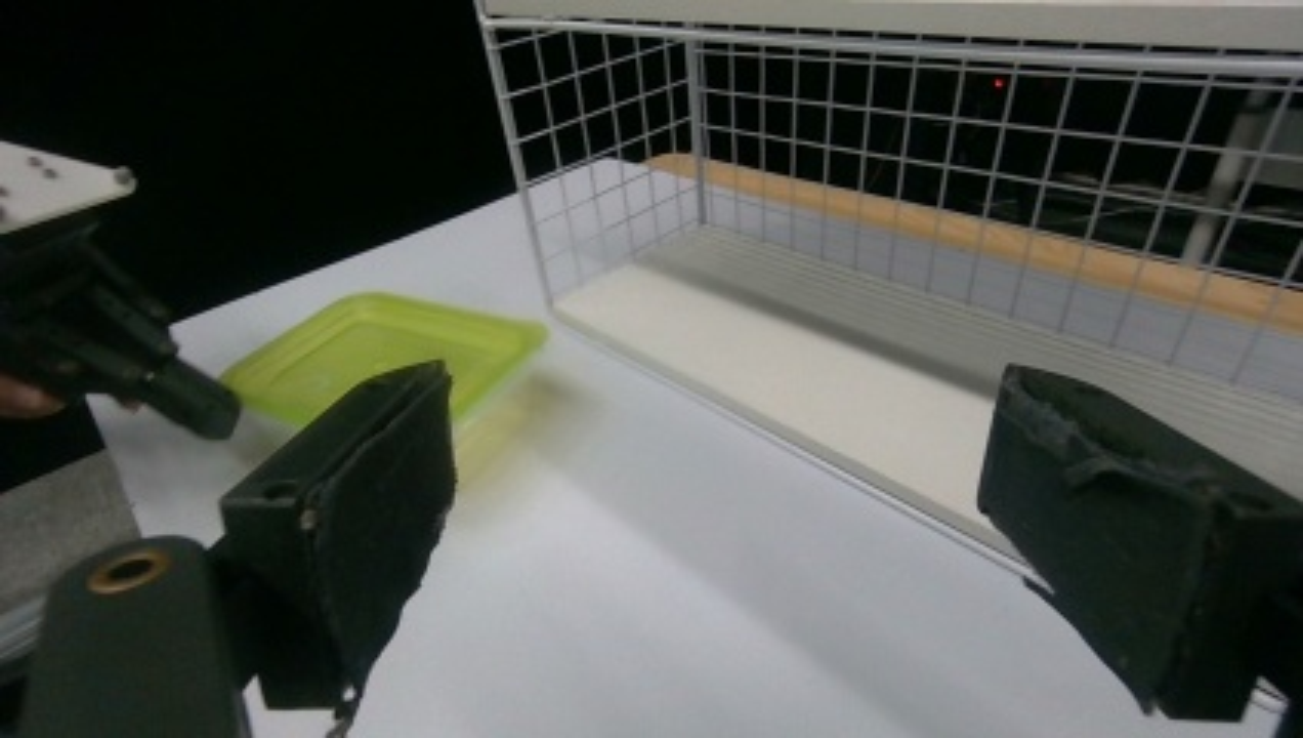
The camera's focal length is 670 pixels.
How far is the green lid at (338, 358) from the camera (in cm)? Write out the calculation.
Actual size: about 16.1 cm
Edges: (234, 363), (532, 351)
Size in the image = sqrt((532 - 234)^2 + (363 - 351)^2) = 298 px
Depth = focal length * actual size / size in the image = 670 * 16.1 / 298 = 36.2 cm
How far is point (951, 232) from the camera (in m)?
0.49
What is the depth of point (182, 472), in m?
0.37
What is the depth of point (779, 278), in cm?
44.5
